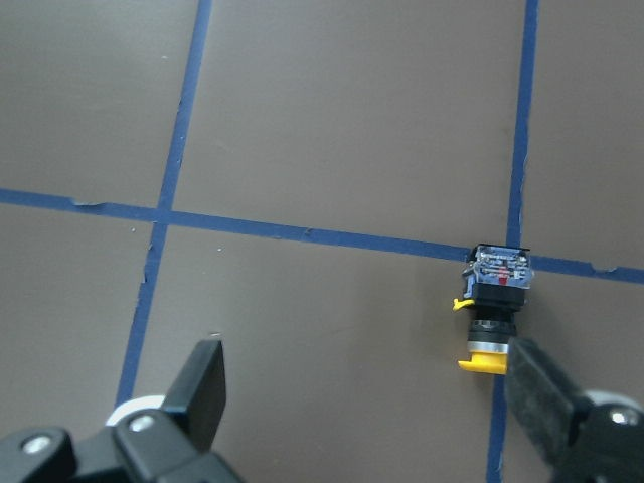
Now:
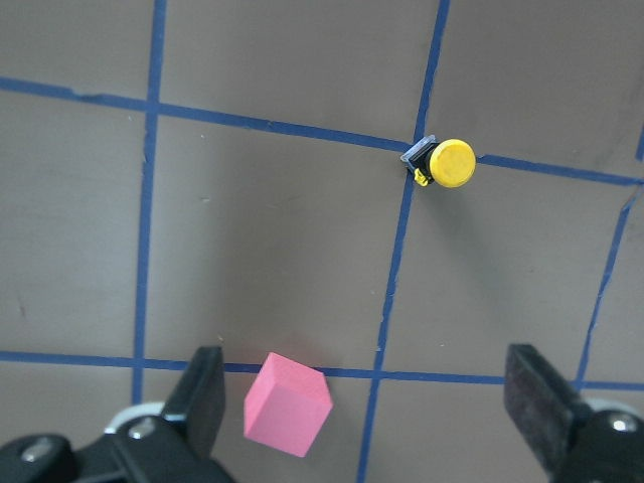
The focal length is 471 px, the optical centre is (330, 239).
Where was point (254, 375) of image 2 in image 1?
out of view
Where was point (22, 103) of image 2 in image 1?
[15, 215]
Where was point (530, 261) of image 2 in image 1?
out of view
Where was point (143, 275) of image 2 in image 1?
hidden
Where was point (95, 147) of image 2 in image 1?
[87, 265]
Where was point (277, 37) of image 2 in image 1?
[316, 132]
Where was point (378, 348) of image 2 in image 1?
out of view
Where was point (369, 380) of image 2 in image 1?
out of view
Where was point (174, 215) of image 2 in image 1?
[174, 356]
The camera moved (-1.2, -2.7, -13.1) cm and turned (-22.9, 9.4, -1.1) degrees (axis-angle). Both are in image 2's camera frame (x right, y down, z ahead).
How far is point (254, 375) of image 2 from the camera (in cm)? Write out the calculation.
Match in image 1: out of view, so can't triangulate
Estimated depth ≈ 47.2 cm
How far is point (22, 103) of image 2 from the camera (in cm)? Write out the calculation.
Match in image 1: (15, 215)
Lens distortion: small
Corrected for the turn = (15, 215) rotated by (22.9, -9.4, 1.1) degrees = (-161, -19)
Shift in x = -161 - 22 = -183 px
Pixels from centre = -161 - 330 = -491 px
Depth = (focal length * move right - pixels from centre * move ahead) / shift = (471 * (-1.2) - (-491) * (-13.1)) / (-183) = (-565.2 - 6432.1) / (-183) = -6997.3 / (-183) = 38.2 cm
